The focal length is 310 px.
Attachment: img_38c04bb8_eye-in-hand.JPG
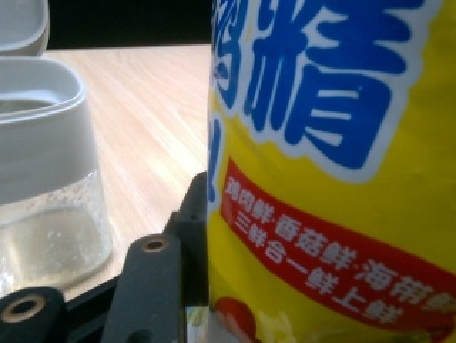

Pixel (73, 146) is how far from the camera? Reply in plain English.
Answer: Around 14cm.
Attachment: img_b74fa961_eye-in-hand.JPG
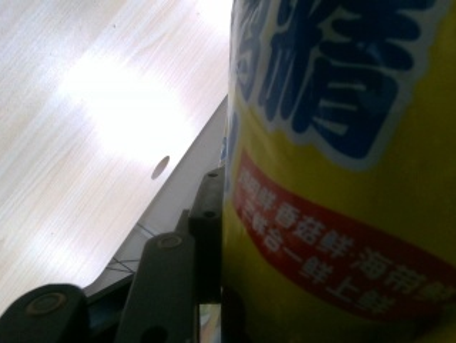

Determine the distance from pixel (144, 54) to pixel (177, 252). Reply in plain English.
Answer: Just about 29cm.
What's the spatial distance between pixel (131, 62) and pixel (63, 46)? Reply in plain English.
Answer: Roughly 9cm in a straight line.
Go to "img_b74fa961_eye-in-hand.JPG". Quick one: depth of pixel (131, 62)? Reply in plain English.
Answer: Somewhere near 31cm.
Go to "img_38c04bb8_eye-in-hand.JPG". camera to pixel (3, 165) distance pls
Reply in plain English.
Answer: That's 12cm.
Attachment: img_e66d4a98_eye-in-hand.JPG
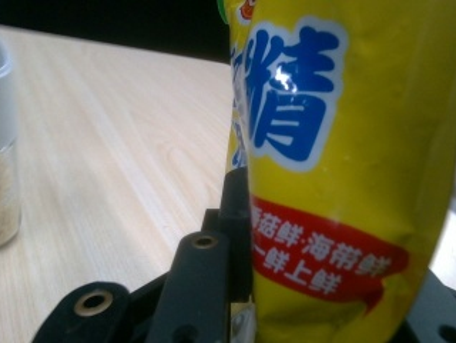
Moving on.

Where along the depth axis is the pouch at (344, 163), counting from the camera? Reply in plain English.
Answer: Somewhere near 5cm.
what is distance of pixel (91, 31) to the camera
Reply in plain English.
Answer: Estimated at 66cm.
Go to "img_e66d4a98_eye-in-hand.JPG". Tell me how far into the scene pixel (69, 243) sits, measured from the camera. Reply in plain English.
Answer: Pixel (69, 243) sits about 21cm away.
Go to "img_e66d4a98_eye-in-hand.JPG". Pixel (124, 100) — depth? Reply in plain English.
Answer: It's 41cm away.
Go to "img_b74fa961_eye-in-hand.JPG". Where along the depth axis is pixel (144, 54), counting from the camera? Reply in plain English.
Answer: It's roughly 32cm from the lens.
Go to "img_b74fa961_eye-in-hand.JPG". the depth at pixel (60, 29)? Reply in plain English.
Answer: Maybe 21cm.
